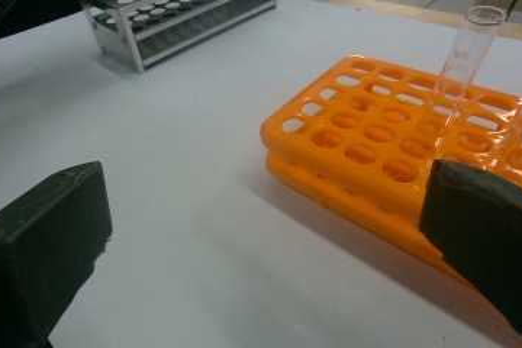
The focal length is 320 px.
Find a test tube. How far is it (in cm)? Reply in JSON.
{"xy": [485, 18], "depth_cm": 13.6}
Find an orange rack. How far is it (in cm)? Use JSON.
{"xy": [351, 155], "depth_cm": 18.3}
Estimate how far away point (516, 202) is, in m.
0.062
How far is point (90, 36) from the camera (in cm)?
45.4
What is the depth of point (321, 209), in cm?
21.3
